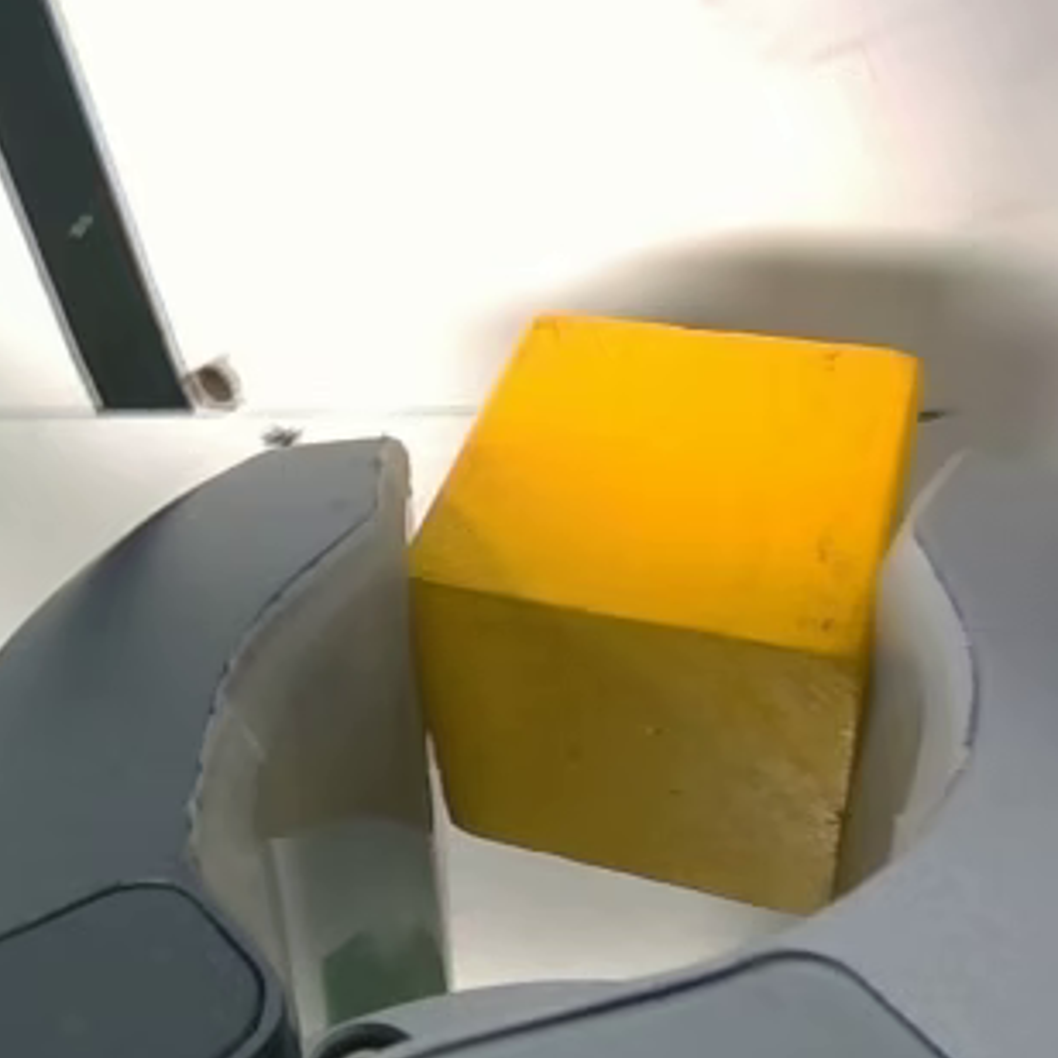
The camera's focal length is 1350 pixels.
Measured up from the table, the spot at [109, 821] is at 13 cm.
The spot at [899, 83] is 0 cm above the table.
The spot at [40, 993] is 14 cm above the table.
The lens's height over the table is 17 cm.
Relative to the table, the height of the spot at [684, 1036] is 14 cm.
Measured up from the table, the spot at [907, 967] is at 13 cm.
